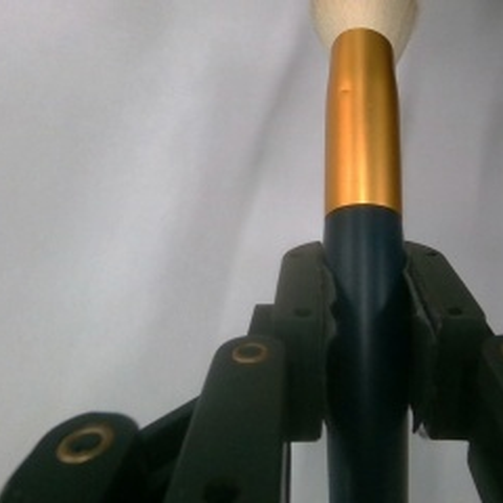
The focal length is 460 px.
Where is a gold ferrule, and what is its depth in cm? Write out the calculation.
Position in the image: (361, 99)
Opposite edges: (327, 121), (397, 121)
Size in the image = 397 - 327 = 70 px
Real size ≈ 1.4 cm
Depth = focal length · real size / size in the image = 460 · 1.4 / 70 = 9.2 cm
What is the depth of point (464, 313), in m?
0.071
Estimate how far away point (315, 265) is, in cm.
9.0
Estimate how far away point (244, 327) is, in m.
0.153
